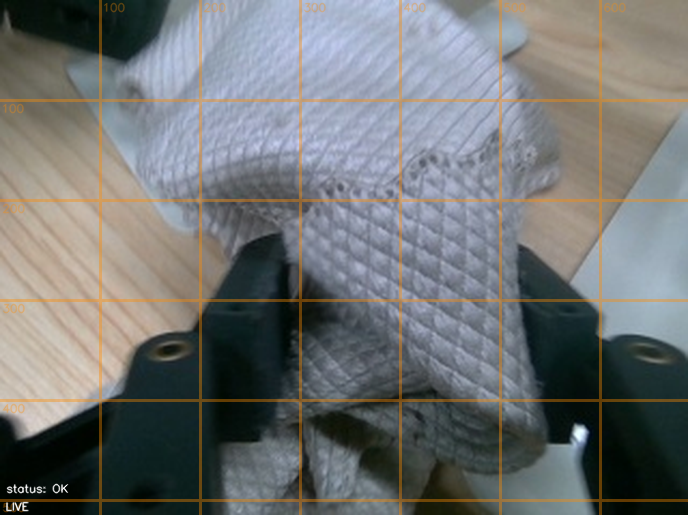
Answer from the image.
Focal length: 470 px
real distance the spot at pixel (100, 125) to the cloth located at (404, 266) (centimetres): 11.7
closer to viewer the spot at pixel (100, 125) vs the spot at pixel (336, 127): spot at pixel (336, 127)
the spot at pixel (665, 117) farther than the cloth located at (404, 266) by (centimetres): 6.6
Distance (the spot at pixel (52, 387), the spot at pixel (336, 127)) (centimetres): 8.6
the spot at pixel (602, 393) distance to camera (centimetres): 6.3
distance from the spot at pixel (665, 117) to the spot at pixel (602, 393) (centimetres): 12.0
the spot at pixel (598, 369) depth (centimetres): 6.6
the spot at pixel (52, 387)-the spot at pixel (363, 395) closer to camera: spot at pixel (363, 395)
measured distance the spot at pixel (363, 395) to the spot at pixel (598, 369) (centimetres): 3.6
